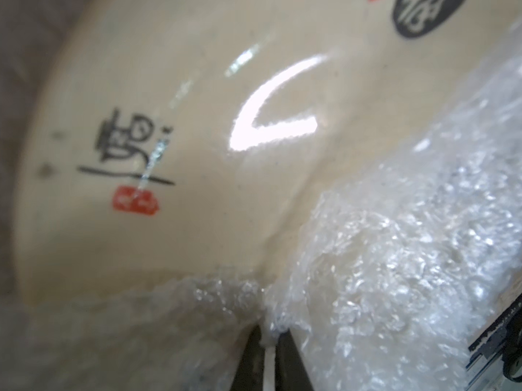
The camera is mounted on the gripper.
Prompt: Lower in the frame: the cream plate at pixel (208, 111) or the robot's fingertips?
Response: The robot's fingertips are lower in the frame.

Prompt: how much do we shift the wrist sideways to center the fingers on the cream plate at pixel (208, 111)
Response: Looks like 1.5 centimeters left.

